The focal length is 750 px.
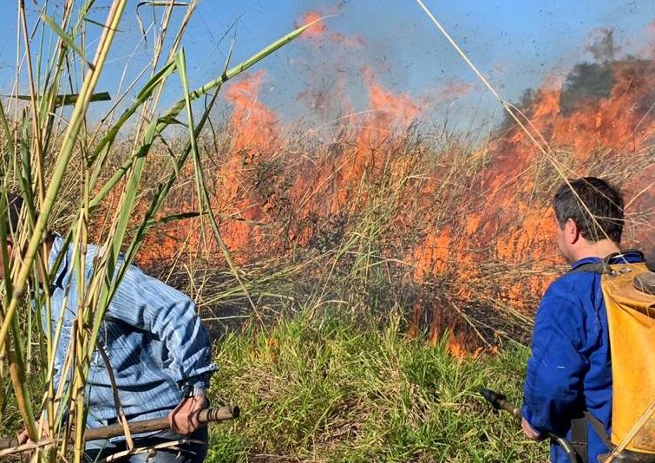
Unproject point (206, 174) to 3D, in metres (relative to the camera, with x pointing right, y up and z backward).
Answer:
(-0.85, 0.40, -5.25)

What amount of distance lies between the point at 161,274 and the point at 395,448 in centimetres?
227

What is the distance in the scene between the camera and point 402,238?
5754mm

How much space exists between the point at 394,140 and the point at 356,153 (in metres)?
0.39

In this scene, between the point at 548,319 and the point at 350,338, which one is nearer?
the point at 548,319

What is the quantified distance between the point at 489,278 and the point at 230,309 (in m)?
2.03

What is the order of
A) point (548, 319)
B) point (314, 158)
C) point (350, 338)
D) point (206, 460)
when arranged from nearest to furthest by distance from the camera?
point (548, 319), point (206, 460), point (350, 338), point (314, 158)

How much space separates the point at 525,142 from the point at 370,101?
1.66 meters

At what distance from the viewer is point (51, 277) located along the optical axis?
108 cm

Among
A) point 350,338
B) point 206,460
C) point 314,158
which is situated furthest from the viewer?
point 314,158

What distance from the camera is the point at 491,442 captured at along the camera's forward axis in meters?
4.36

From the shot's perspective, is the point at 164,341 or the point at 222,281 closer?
the point at 164,341

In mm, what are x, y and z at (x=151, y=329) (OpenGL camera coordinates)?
(-578, -323, -2455)

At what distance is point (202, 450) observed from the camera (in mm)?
2659

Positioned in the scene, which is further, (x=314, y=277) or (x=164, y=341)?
(x=314, y=277)

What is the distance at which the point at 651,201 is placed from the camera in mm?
7429

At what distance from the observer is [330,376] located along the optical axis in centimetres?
498

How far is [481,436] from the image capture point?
4512 millimetres

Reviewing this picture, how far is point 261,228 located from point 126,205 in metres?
5.04

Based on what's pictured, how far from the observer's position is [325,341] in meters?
5.27

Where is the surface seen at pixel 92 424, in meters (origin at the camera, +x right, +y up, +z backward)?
(-0.84, -0.69, -2.67)

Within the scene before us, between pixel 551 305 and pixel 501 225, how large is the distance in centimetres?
373

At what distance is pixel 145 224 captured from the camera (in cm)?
106
